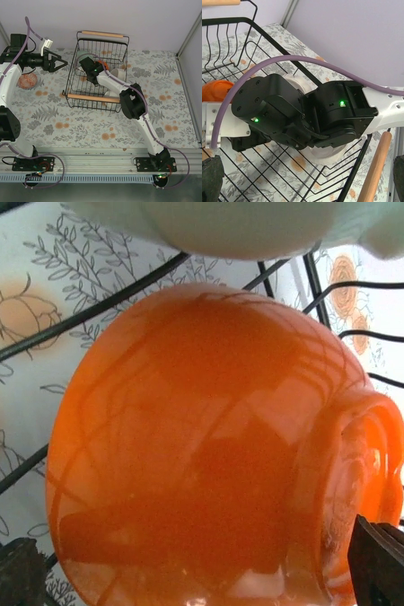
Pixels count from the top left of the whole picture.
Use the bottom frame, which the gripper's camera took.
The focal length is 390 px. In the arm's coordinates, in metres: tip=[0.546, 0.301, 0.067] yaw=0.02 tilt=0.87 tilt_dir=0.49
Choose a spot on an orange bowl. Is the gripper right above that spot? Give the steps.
Orange bowl: at (210, 462)
Where the gripper would land: (196, 558)
Gap right in the image: about -0.001 m
Gap up in the image: about 0.025 m
Image right, in the arm's axes = (cos(yaw), sin(yaw)) = (cos(0.02), sin(0.02)) = (1.000, 0.020)
Image up, in the arm's axes = (-sin(yaw), cos(yaw)) = (-0.020, 1.000)
Move = gap right * image right + gap up * image up = -0.001 * (1.000, 0.020) + 0.025 * (-0.020, 1.000) = (-0.002, 0.025) m
Goal = tip + move = (0.546, 0.301) + (-0.002, 0.025) = (0.544, 0.326) m
Length of the move = sqrt((-0.002)^2 + 0.025^2) = 0.025 m
Lined up (within 0.02 m)? 0.025 >= 0.02, so no
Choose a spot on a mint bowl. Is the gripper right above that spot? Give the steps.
Mint bowl: at (273, 224)
Where the gripper would land: (196, 558)
Gap right in the image: about -0.004 m
Gap up in the image: about 0.071 m
Image right, in the arm's axes = (cos(yaw), sin(yaw)) = (cos(0.02), sin(0.02)) = (1.000, 0.020)
Image up, in the arm's axes = (-sin(yaw), cos(yaw)) = (-0.020, 1.000)
Move = gap right * image right + gap up * image up = -0.004 * (1.000, 0.020) + 0.071 * (-0.020, 1.000) = (-0.005, 0.071) m
Goal = tip + move = (0.546, 0.301) + (-0.005, 0.071) = (0.541, 0.372) m
Length of the move = sqrt((-0.005)^2 + 0.071^2) = 0.071 m
Lined up (within 0.02 m)? 0.071 >= 0.02, so no
